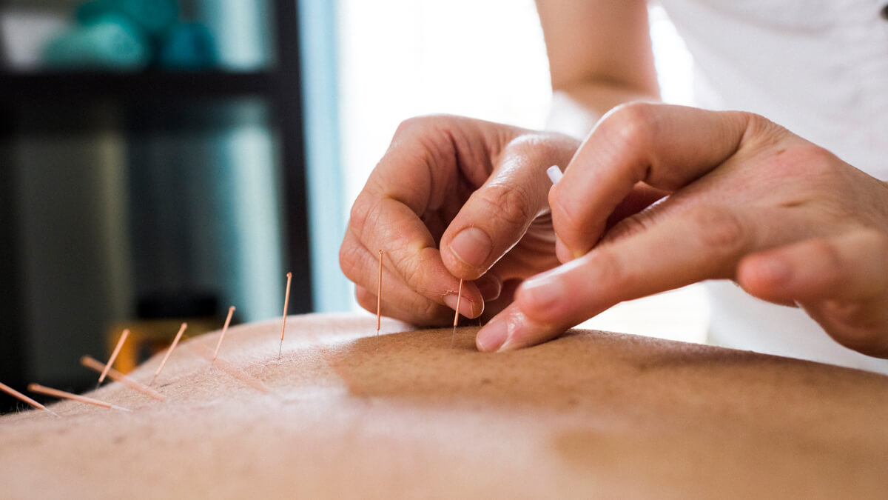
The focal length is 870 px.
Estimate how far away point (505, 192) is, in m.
0.44
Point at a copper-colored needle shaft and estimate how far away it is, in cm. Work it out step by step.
Pixel: (72, 397)
Opposite edges: (27, 386), (130, 410)
Span in pixels = √((130 − 27)² + (410 − 386)²) = 106 px
True span ≈ 4.0 cm
Distance from the camera = focal length × true span / span in pixels = 870 × 4.0 / 106 = 32.8 cm
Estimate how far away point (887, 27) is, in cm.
48.8
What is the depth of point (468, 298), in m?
0.46
